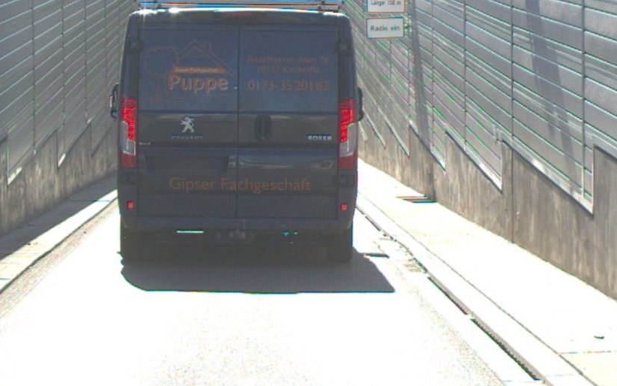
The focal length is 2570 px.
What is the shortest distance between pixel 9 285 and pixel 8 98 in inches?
175

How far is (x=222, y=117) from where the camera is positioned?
20921 millimetres

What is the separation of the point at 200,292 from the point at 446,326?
10.7ft

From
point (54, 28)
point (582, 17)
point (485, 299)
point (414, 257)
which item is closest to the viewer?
point (485, 299)

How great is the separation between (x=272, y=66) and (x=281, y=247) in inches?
61.7

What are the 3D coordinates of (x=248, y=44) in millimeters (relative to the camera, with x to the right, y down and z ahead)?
(-492, -1200, 20909)

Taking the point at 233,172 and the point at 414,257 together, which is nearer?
the point at 233,172

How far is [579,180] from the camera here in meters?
20.5

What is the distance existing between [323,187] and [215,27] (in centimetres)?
156

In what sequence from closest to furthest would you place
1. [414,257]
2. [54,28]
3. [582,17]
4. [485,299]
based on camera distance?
[485,299] < [582,17] < [414,257] < [54,28]

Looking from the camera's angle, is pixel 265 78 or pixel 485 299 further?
pixel 265 78

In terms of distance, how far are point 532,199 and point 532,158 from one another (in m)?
0.39

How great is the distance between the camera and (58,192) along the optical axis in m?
29.0

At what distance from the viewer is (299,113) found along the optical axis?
20.9 meters

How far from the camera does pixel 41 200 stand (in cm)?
2703

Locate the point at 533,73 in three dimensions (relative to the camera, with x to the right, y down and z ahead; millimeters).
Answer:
(2093, -1104, 23947)

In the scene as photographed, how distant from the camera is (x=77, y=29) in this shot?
32488mm

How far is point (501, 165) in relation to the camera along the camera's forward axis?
26.9 m

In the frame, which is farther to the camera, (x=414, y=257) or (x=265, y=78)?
(x=414, y=257)

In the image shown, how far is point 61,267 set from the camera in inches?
861

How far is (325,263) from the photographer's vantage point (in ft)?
76.3

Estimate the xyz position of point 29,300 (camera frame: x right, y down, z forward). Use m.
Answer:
(-1.97, 0.76, 18.21)

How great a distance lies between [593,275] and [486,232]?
761 cm
